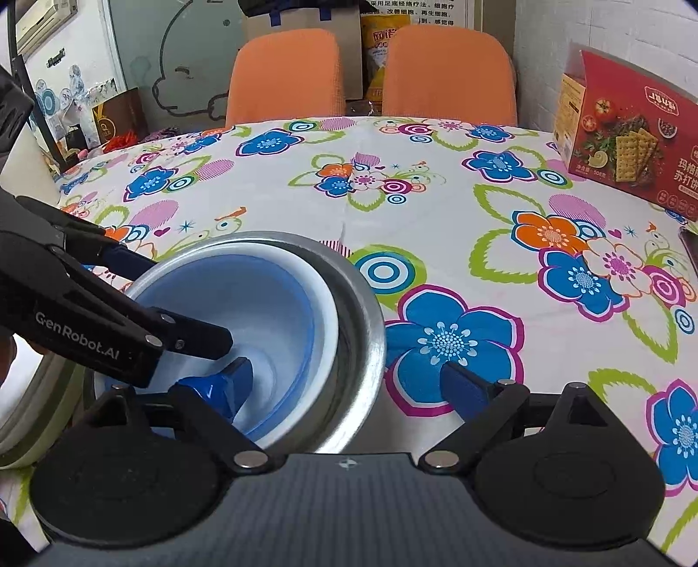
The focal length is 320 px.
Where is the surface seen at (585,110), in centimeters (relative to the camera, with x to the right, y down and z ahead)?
(26.2, -19.5, 25.2)

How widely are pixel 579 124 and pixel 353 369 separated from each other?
1.209 feet

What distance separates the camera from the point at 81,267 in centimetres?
10.6

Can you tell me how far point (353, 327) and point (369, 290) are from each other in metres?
0.017

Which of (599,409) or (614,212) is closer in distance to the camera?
(599,409)

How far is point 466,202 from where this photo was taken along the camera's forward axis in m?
0.271

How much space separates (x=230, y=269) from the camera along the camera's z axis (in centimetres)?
15.6

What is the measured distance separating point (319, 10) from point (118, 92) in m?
1.323

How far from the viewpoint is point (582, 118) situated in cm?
26.1

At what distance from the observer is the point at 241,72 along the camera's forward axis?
2.583 ft

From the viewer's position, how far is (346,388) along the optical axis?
108 mm

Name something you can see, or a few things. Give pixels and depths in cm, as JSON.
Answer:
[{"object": "tablecloth", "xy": [436, 218], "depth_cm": 25.5}, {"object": "metal bowl", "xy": [367, 332], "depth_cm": 12.2}, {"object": "blue bowl", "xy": [271, 301], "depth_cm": 15.2}]

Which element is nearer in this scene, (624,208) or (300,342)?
(300,342)

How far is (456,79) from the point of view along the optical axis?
2.390ft

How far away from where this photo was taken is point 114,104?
3.809ft

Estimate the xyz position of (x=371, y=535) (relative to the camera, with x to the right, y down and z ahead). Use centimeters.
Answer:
(0.3, 3.7, 3.8)

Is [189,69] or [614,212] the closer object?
[614,212]

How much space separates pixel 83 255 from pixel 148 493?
17.7 cm
